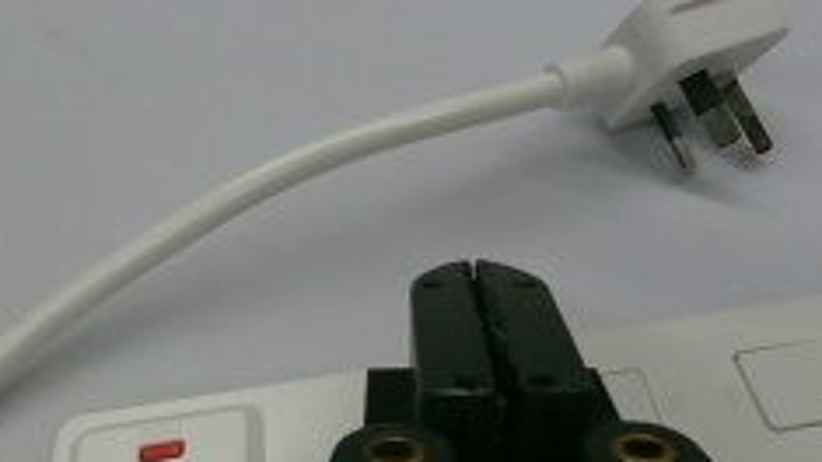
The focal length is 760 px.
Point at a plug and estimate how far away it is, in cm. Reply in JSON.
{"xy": [704, 26], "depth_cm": 15.8}
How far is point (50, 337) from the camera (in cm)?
14.9
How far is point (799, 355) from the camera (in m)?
0.115
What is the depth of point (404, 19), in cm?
22.8
